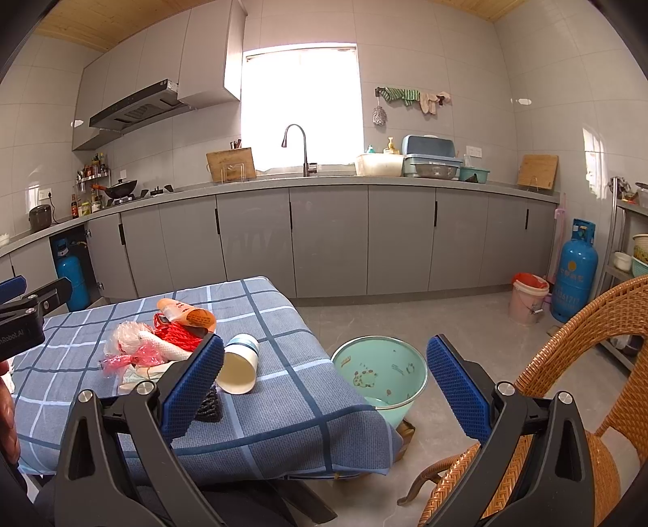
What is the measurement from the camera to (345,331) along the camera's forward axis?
1.301 metres

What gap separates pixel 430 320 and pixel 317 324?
64.8 centimetres

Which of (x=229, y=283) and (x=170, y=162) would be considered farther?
(x=170, y=162)

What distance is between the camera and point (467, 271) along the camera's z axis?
1.464m

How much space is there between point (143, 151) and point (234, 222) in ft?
4.619

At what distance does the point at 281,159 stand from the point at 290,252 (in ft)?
2.645

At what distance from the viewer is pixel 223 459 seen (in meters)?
0.217

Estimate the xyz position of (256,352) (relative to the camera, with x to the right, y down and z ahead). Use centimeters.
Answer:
(-10.4, 13.3, 36.0)

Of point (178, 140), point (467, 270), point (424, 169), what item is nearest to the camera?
point (424, 169)

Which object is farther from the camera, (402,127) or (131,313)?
(402,127)

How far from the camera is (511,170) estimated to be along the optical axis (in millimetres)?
1732

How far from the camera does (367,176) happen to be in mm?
1262

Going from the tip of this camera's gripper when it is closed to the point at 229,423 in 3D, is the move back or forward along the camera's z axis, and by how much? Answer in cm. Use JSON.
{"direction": "forward", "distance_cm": 13.1}

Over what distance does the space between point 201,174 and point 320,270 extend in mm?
1277

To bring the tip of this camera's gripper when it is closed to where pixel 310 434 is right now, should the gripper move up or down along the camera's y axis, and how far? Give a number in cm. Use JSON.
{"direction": "down", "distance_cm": 17.7}

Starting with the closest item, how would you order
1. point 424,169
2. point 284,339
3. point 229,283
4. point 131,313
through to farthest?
point 284,339 → point 131,313 → point 229,283 → point 424,169

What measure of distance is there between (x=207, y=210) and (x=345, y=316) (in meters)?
1.017

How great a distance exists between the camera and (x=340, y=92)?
158.0 cm

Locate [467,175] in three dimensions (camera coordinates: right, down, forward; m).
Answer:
(0.975, -0.618, 1.427)

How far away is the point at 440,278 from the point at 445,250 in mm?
187

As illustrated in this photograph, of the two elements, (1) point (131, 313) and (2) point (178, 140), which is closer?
(1) point (131, 313)

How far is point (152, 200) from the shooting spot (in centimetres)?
126.9

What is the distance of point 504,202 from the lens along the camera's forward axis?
1.301 meters

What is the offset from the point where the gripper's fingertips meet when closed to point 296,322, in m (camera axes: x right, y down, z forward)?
(-0.059, 0.078, 0.377)

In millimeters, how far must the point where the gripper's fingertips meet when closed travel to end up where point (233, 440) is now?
236

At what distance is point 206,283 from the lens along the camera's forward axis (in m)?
1.469

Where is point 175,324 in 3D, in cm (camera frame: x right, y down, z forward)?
(-25.4, 9.8, 36.3)
